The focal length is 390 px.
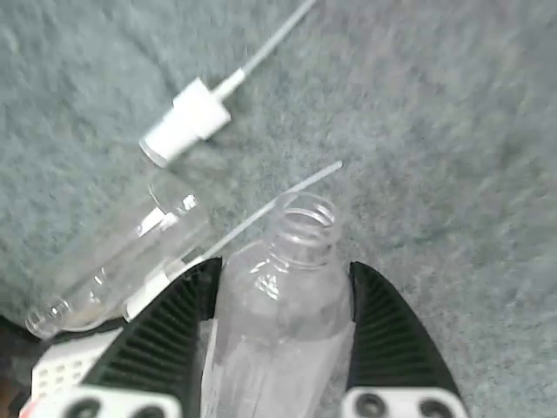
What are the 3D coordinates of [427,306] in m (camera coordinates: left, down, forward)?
(-0.086, 0.059, 0.241)

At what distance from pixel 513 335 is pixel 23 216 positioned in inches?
11.80

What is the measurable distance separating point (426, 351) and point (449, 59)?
16.2 cm

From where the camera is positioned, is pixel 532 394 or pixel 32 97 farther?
pixel 532 394

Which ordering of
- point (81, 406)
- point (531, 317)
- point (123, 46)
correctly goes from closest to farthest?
point (81, 406)
point (123, 46)
point (531, 317)

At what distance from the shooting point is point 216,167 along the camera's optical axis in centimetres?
20.7

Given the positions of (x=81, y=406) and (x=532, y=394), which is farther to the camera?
(x=532, y=394)

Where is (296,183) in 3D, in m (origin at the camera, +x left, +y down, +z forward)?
(-0.005, -0.015, 0.213)

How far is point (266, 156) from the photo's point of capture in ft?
0.681

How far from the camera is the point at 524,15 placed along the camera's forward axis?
19.5 centimetres

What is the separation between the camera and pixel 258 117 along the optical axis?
0.201 m

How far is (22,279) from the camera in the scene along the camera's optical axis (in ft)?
0.731

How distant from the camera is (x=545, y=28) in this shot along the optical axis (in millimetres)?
198

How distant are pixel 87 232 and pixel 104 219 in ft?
0.040

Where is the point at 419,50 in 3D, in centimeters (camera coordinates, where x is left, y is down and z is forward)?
(-6.6, -8.0, 19.8)

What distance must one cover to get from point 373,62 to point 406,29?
22 millimetres

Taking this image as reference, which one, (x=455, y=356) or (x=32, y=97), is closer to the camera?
(x=32, y=97)

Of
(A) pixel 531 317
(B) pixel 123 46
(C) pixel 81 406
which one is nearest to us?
(C) pixel 81 406

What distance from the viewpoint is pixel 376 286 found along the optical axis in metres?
0.120

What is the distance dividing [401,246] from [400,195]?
3.1 cm

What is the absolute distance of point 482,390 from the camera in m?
0.264

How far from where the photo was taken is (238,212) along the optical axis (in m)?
0.215

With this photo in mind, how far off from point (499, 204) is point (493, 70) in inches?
2.88
